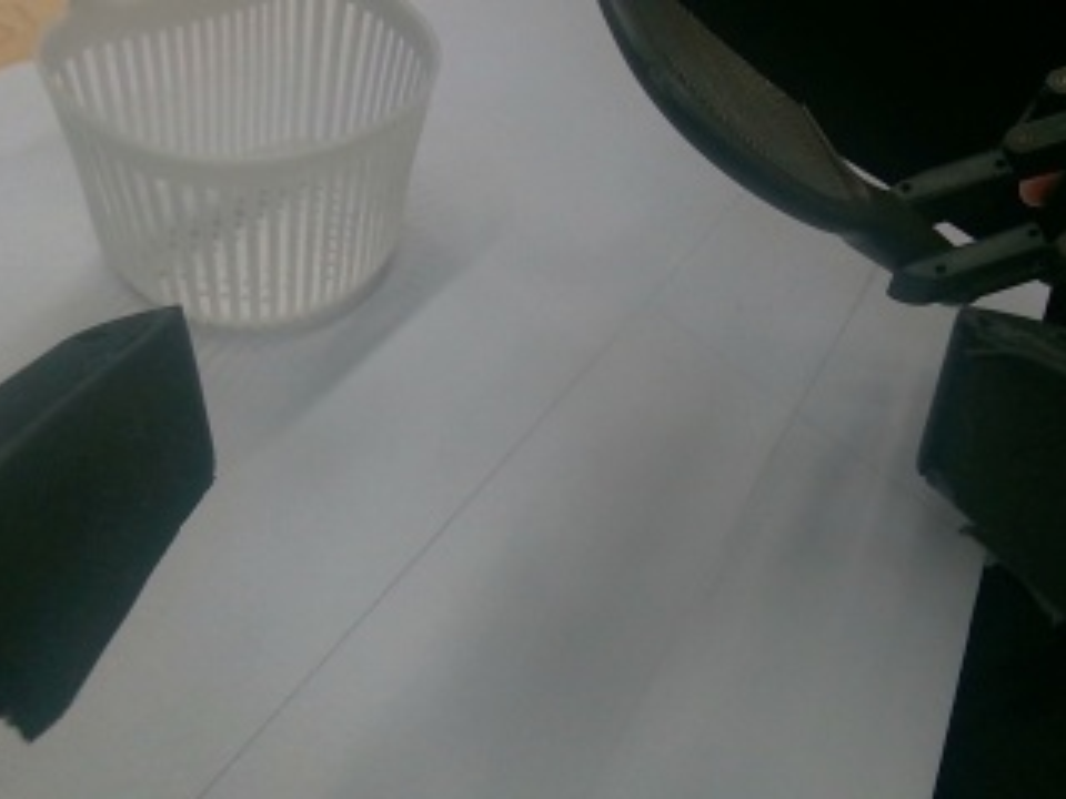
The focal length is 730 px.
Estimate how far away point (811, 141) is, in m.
0.19
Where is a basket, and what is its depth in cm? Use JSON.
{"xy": [241, 104], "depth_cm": 30.8}
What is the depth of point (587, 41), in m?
0.50
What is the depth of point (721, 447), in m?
0.33
